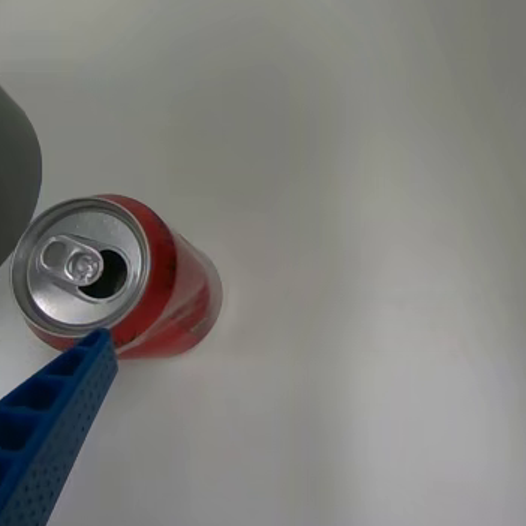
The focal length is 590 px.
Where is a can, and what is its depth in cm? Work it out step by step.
Location: (68, 271)
Endpoints: (116, 195), (116, 349)
Size in pixels = 349 - 195 = 154 px
Actual size: about 6.1 cm
Depth = focal length * actual size / size in pixels = 590 * 6.1 / 154 = 23.4 cm
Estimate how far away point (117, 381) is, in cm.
32.9
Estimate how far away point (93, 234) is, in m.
0.230
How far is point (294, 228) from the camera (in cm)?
35.6
